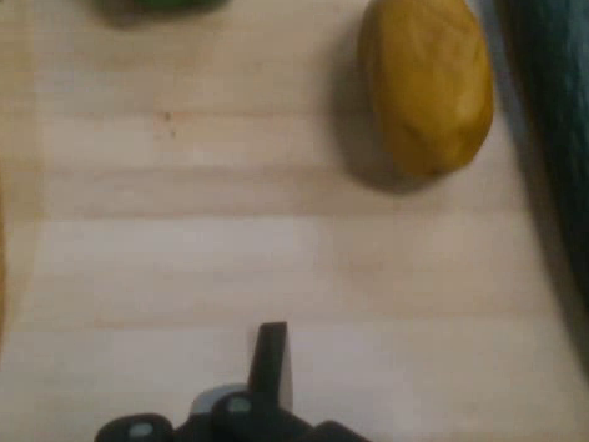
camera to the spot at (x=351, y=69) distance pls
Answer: 0.365 metres
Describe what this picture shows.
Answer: A brownish-yellow potato-like object lies on pale wood beside a long dark green object, with part of a black gripper at the bottom and a bit of something green at the top edge.
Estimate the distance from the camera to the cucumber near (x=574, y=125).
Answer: 0.333 metres
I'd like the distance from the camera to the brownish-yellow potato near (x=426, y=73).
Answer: 0.310 metres
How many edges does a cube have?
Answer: Twelve
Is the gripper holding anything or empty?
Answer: Empty
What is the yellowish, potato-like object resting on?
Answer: A light wooden surface
